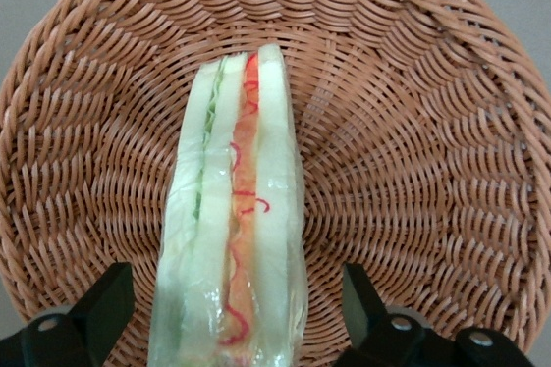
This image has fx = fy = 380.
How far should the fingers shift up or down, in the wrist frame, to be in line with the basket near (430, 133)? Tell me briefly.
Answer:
Estimate: 5.2 centimetres up.
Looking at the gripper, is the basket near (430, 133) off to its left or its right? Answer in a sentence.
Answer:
It's right for the basket near (430, 133).
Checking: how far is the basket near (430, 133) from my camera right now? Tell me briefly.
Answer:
Approximately 21.5 centimetres.
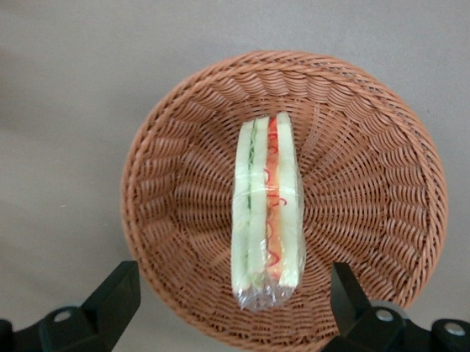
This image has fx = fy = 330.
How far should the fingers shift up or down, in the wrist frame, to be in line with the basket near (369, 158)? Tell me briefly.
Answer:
Estimate: 3.1 centimetres up.
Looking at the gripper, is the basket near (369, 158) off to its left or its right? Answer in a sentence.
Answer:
It's right for the basket near (369, 158).
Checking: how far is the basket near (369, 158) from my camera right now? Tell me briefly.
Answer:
Approximately 31.4 centimetres.
